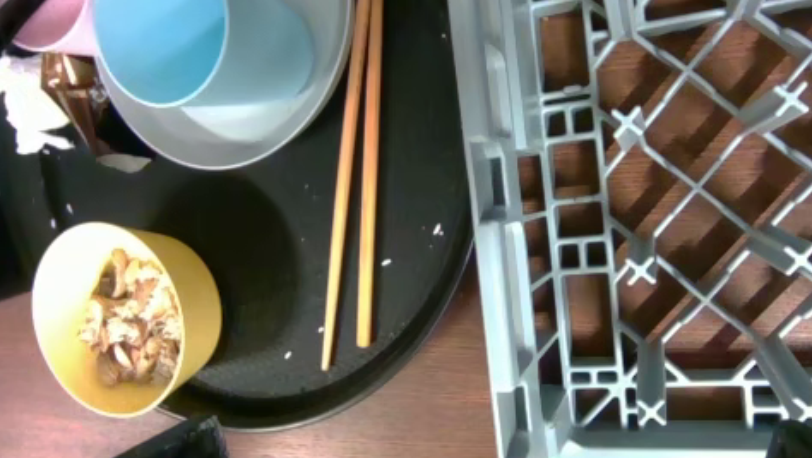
Determine whether the yellow bowl located at (76, 258) is narrower than 20 cm. True or false? True
From the yellow bowl located at (76, 258), how far is the round black tray located at (247, 215)? 11.8 cm
